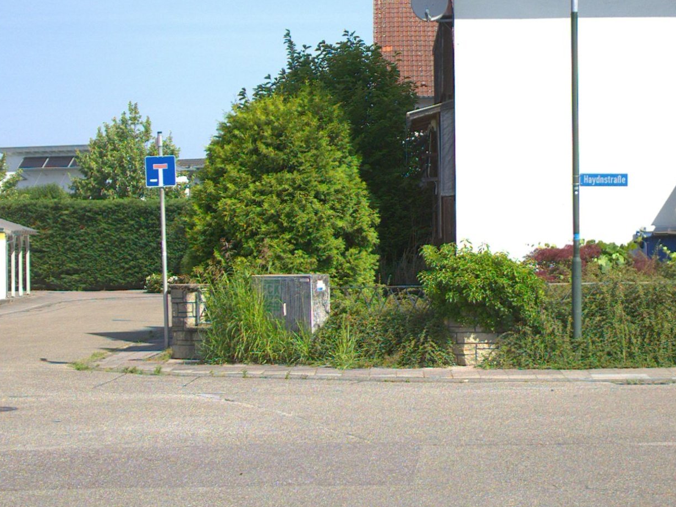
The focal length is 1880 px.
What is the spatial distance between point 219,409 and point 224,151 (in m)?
13.4

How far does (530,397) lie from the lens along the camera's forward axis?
18.3 m

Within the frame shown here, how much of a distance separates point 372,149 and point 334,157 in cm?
119

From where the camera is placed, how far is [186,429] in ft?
49.9

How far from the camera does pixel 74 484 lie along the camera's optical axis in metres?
11.7

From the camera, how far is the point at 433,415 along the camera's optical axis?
16.3 m

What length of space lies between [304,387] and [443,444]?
6.19 meters

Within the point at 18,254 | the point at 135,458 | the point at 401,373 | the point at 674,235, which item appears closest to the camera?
the point at 135,458

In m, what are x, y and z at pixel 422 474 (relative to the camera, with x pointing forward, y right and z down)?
(12.00, 0.54, 1.40)

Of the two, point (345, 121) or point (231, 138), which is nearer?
point (345, 121)

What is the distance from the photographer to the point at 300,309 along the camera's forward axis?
23.6 meters

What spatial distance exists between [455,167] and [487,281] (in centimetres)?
786

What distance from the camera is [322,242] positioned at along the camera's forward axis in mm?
29006

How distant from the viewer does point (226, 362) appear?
2402cm

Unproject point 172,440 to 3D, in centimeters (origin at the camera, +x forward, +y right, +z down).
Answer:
(1434, -126, 141)

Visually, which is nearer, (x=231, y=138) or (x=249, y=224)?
(x=249, y=224)

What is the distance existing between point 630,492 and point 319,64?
26499 millimetres

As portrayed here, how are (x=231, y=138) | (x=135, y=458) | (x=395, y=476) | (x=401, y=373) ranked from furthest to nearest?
(x=231, y=138) → (x=401, y=373) → (x=135, y=458) → (x=395, y=476)

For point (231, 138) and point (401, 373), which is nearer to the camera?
point (401, 373)

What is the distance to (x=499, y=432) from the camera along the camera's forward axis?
47.7ft

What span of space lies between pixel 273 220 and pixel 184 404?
11462 millimetres

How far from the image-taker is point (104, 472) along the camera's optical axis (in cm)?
1239

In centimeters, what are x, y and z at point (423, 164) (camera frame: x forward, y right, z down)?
(3563, 161, -167)
